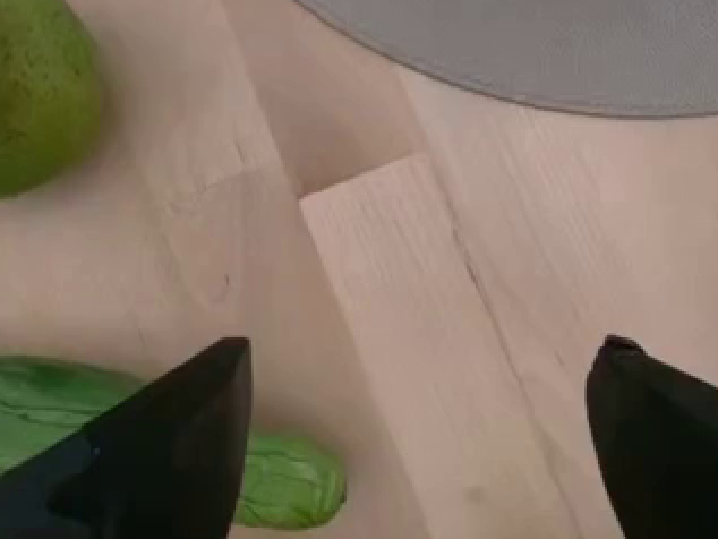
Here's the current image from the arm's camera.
The spot at (x=569, y=168) has a depth from the camera of 0.249 m.
Seen from the camera, of the cucumber at (x=3, y=411) and the spot at (x=286, y=266) the further one is the spot at (x=286, y=266).
The distance from the camera to the spot at (x=182, y=39) exceeds that to the spot at (x=23, y=105) by 0.051 m.
The depth of the spot at (x=198, y=515) is 0.081 m.
Measured from the camera, the spot at (x=166, y=118) is 0.251 m away.
From the viewpoint of this photo, the spot at (x=633, y=28) is 0.245 m away.
The straight-line distance between the spot at (x=569, y=168) and the cucumber at (x=3, y=411) is 0.194 m.
distance from the spot at (x=286, y=266) to the spot at (x=23, y=105) is roughly 0.097 m
